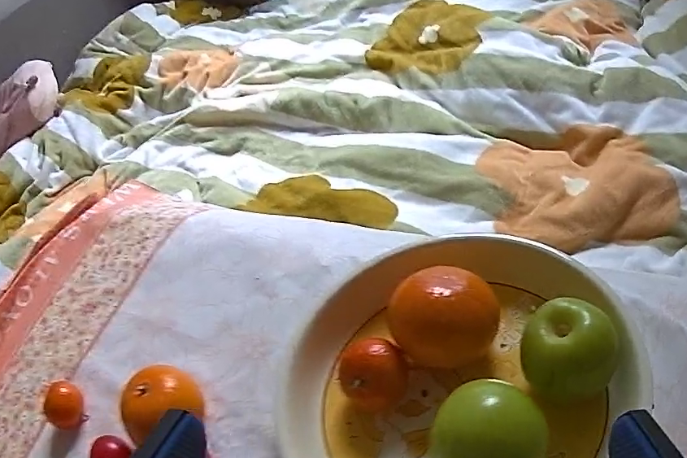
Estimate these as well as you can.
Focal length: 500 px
To slip past the yellow bowl at (535, 268) without contact, should the gripper travel along the left or right part of the frame?
1. left
2. right
1. left
Viewing this photo on a small screen that starts at the top and scrolls down, which of the green apple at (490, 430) or the large orange at (445, 312) comes into view last?
1. the green apple
2. the large orange
1. the green apple
